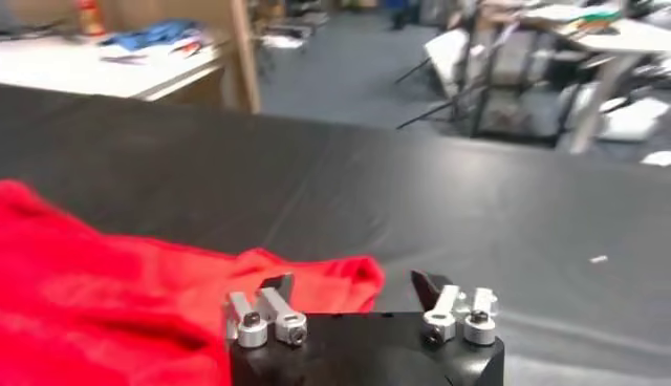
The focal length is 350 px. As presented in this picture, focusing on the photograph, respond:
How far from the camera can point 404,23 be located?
5493mm

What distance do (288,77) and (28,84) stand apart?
2806mm

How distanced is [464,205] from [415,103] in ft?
8.569

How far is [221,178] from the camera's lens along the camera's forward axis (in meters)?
0.487

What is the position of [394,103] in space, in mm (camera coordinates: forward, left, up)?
(2864, -475, 786)

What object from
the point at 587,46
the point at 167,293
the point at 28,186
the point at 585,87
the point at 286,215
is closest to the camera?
the point at 167,293

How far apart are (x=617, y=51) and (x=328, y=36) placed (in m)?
4.331

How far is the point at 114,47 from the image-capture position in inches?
38.40

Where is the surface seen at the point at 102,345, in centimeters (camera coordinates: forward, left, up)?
(26.2, 18.0, -11.3)

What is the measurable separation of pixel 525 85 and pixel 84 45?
330.3cm

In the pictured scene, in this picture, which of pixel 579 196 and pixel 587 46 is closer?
pixel 579 196

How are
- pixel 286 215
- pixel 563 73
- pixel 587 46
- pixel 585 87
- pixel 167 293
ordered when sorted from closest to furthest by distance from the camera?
pixel 167 293 → pixel 286 215 → pixel 587 46 → pixel 585 87 → pixel 563 73

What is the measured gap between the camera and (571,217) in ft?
1.364

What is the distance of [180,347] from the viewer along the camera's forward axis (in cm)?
26.5

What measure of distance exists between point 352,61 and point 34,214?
3874mm

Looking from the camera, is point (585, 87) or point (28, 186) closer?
point (28, 186)

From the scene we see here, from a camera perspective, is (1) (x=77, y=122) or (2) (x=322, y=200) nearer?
(2) (x=322, y=200)

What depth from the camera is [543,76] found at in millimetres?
3311

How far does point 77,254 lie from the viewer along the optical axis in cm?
33.3

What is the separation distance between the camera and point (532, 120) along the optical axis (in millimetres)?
2569

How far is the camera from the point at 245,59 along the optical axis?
106.3cm

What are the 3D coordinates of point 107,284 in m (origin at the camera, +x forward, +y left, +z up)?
(0.313, 0.210, -0.079)

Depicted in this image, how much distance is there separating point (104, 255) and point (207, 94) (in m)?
1.070
